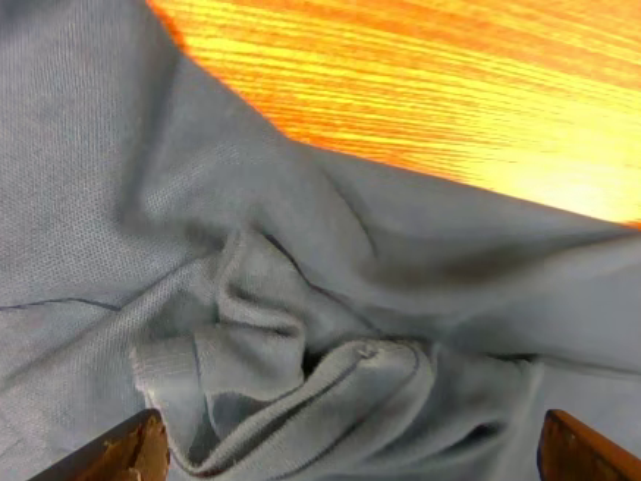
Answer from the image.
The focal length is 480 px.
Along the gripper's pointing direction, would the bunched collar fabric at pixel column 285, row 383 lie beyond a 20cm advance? No.
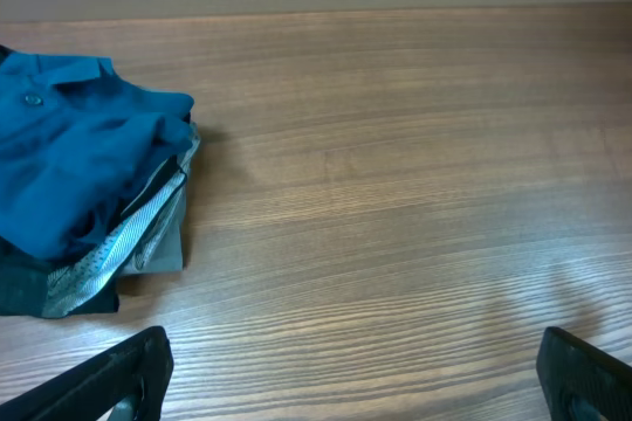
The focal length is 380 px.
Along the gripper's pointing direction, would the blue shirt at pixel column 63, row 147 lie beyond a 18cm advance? Yes.
